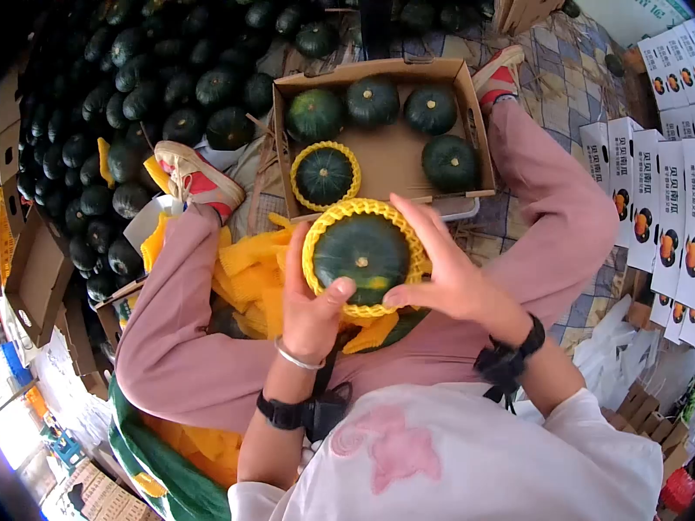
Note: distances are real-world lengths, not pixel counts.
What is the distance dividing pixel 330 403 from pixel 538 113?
777 millimetres

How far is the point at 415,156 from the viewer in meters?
0.450

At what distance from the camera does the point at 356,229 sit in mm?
267

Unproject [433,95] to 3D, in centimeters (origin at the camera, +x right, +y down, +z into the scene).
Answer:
(14.2, -28.3, 37.7)

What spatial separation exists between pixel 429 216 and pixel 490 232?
1.260ft

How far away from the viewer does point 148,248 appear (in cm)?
44.0

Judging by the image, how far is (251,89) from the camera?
0.476 meters

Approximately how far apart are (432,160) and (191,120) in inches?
20.29

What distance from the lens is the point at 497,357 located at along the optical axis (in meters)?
0.232

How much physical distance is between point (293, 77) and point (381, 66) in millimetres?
152

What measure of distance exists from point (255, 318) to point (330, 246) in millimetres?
362

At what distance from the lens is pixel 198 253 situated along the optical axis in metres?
0.431

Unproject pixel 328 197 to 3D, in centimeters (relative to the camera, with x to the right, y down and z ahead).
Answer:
(-3.2, -10.1, 42.2)

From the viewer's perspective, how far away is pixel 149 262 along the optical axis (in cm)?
44.7

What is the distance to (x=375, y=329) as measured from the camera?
0.420 m

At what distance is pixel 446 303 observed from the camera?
24.9 cm

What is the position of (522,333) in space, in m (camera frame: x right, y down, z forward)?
(0.185, 0.080, 0.233)

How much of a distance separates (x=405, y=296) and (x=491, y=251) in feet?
1.363
